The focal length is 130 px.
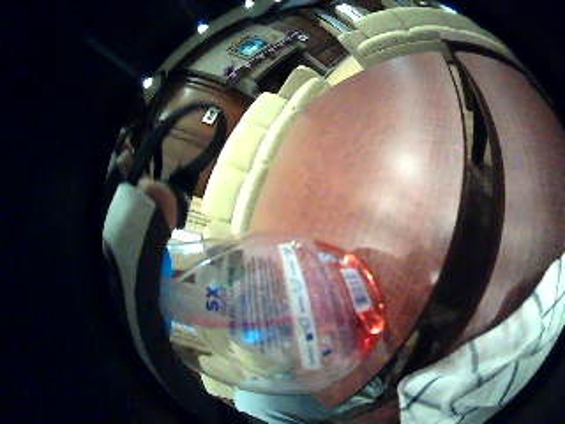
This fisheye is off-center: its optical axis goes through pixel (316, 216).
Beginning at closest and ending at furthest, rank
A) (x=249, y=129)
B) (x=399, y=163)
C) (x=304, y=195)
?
(x=399, y=163) → (x=304, y=195) → (x=249, y=129)

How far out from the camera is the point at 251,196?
68.8 centimetres

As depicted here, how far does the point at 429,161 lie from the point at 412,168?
0.02m

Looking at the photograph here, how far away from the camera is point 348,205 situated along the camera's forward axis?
146 millimetres

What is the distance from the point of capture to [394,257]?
0.307 ft

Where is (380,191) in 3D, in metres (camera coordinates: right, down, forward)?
(0.062, -0.024, 0.121)

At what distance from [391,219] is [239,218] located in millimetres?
769

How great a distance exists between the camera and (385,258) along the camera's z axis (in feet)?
0.32

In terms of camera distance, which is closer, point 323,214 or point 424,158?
point 424,158

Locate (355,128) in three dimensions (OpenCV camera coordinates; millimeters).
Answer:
(62, -138, 178)

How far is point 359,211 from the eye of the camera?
0.438 feet

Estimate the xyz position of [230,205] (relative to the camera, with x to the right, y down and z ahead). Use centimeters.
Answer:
(-55.7, -7.2, 77.5)

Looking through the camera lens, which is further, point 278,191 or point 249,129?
point 249,129

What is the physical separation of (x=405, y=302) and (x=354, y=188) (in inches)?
4.85

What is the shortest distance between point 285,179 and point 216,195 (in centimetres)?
71.0

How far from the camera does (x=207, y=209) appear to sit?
0.73 m

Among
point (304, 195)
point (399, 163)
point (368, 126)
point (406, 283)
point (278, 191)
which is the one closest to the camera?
point (406, 283)

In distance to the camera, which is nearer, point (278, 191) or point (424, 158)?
point (424, 158)

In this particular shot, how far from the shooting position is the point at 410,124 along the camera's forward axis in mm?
108

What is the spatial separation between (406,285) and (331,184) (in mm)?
147

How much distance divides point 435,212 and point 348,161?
0.405 ft

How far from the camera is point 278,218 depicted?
0.916 ft

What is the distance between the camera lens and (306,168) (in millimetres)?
251
